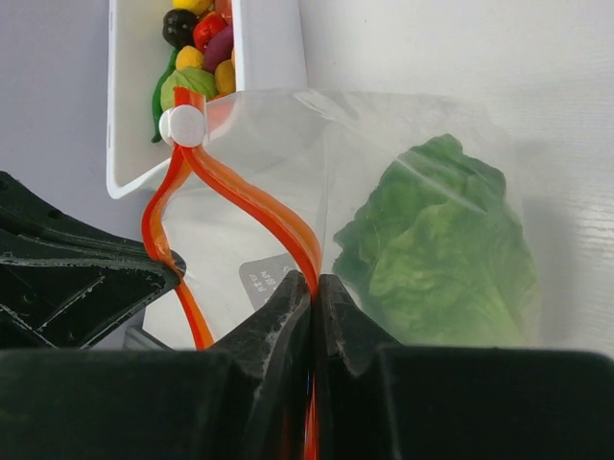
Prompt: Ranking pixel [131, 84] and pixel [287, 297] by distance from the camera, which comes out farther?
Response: pixel [131, 84]

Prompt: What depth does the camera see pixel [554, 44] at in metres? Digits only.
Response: 0.363

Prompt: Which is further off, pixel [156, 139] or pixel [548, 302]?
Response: pixel [156, 139]

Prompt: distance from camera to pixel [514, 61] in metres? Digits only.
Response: 0.385

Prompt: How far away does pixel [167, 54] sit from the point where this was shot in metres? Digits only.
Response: 0.727

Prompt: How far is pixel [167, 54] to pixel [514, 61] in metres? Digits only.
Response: 0.578

